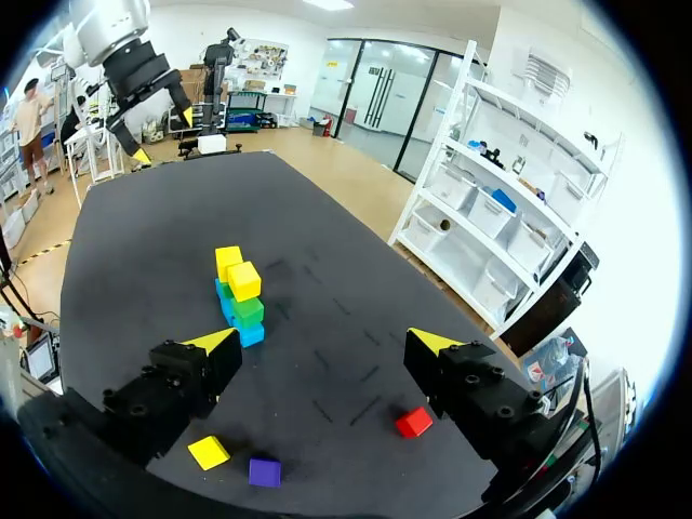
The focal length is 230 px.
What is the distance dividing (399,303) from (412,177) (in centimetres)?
326.6

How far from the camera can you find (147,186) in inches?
17.77

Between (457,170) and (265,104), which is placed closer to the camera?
(457,170)

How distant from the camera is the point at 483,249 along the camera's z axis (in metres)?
1.582

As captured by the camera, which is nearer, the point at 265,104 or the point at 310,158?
the point at 310,158

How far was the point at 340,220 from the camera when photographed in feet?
1.781

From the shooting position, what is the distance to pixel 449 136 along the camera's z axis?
4.437ft

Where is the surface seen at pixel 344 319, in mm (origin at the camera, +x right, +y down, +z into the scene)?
(20, 102, 337)

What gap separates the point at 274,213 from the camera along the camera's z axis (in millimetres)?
494

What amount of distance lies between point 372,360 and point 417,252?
4.840 ft

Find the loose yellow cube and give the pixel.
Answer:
(209, 452)

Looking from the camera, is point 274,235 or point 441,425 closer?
point 441,425

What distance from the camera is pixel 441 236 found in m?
1.477

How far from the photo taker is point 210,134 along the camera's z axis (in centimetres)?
202.4

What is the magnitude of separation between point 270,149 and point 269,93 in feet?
4.945

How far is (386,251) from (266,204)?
0.965 ft

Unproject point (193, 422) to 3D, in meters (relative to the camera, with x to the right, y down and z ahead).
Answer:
(-0.154, 0.189, 0.165)

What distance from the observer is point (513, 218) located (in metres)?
1.197
